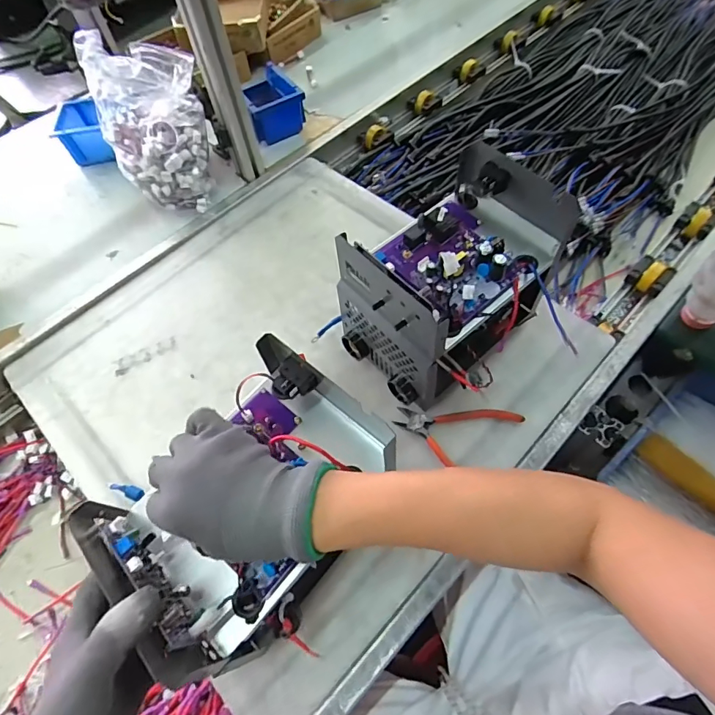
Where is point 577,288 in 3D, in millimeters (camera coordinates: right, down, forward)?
(331, -104, 683)

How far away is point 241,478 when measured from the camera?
30.8 centimetres

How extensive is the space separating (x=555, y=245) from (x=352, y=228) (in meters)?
0.323

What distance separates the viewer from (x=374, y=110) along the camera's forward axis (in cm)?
88.9

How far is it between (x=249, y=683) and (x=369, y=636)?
121 mm

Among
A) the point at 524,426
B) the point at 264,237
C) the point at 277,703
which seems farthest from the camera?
the point at 264,237

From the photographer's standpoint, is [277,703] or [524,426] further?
[524,426]

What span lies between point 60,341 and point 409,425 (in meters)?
0.519

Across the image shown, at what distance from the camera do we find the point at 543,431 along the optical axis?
1.714 ft

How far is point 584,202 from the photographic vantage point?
2.367ft

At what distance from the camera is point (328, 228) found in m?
0.723

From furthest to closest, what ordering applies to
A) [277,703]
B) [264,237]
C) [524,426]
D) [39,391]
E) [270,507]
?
[264,237] > [39,391] > [524,426] > [277,703] > [270,507]

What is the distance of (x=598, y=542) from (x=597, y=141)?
0.792 meters

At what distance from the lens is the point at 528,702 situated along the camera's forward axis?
0.421 metres

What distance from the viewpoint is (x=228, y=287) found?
2.227ft

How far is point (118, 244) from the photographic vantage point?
0.742 metres

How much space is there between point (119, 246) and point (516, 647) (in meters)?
0.791

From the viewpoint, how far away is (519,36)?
3.287 feet

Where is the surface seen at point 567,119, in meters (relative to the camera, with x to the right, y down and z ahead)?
(0.413, -0.469, 0.894)

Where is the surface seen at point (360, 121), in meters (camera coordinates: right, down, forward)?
(0.006, -0.449, 0.867)

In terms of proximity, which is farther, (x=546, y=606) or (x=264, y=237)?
(x=264, y=237)

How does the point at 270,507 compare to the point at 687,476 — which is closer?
the point at 270,507

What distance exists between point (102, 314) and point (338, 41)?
79.9 centimetres
